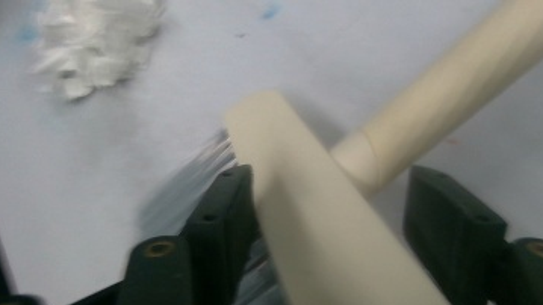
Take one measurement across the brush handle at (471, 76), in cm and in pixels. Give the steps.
Physical size ≈ 2.2 cm
Opposite edges: (451, 51), (489, 98)
Size in pixels = √((489 − 451)² + (98 − 51)²) = 60 px
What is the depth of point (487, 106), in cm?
14.8
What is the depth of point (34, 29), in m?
0.261
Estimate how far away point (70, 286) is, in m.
0.185
